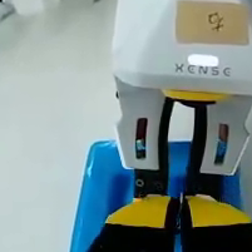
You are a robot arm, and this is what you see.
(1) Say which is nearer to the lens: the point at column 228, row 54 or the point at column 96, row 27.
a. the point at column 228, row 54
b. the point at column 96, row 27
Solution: a
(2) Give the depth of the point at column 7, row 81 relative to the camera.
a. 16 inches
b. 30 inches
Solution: a
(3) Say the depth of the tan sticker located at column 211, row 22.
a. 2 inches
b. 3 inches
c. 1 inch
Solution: b
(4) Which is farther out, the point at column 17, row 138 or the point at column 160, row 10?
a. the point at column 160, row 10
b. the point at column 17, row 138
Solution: b
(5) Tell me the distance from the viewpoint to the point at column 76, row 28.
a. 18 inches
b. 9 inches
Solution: a
